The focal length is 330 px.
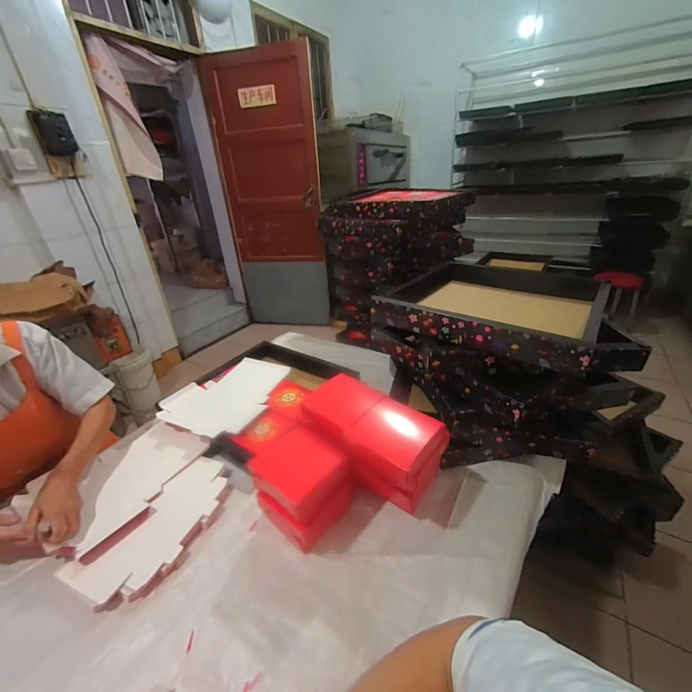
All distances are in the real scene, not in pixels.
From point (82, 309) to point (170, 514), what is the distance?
1.31 metres

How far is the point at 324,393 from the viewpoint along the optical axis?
0.71 meters

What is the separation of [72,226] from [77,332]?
66.1cm

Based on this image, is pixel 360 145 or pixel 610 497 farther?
pixel 360 145

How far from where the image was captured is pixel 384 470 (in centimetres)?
55.4

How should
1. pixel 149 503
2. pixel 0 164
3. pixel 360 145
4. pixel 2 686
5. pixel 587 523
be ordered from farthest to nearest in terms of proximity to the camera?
1. pixel 360 145
2. pixel 0 164
3. pixel 587 523
4. pixel 149 503
5. pixel 2 686

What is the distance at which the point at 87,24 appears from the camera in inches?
63.72

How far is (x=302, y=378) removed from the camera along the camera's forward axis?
3.731 ft

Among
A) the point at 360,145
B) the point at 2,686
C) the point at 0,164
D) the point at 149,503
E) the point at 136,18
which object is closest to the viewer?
the point at 2,686

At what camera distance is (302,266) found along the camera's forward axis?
2.71 metres

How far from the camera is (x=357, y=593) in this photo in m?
0.54

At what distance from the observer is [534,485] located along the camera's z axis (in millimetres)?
701

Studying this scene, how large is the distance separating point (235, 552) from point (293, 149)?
2385mm

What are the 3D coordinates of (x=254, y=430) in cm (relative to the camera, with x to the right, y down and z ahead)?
(-23.1, 21.4, 82.6)

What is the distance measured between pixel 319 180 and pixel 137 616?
7.882 feet

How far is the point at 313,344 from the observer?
125.0cm

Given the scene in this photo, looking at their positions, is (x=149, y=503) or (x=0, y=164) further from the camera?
(x=0, y=164)

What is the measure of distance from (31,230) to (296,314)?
1742mm

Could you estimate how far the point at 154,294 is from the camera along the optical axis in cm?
226.9

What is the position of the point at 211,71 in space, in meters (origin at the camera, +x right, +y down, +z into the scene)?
(-0.826, -1.681, 2.005)

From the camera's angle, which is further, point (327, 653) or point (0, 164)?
point (0, 164)

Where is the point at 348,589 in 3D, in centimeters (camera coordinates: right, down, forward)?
(0.4, 40.3, 54.2)

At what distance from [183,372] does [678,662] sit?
284.5 centimetres
